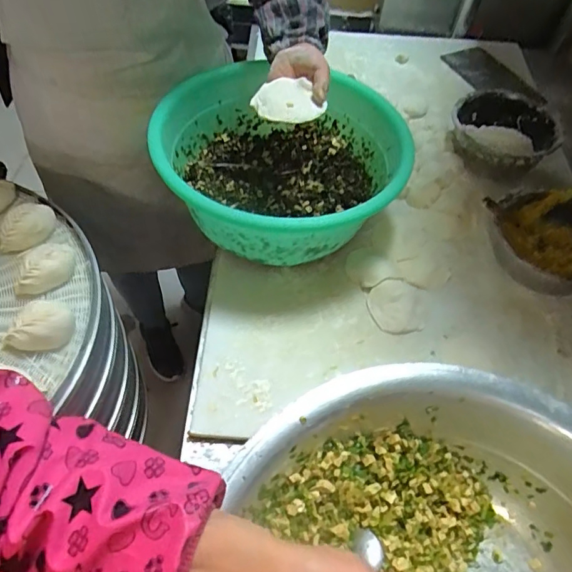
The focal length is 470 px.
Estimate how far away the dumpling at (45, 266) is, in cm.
66.0
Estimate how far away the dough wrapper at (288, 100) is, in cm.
61.7
